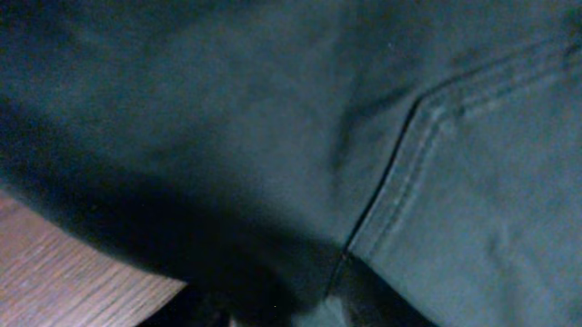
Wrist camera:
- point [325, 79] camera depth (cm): 9.5
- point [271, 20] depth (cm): 8.6
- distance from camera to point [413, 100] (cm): 10.2
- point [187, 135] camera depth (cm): 8.7
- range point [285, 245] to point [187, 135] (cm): 4.7
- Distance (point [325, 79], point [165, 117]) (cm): 5.0
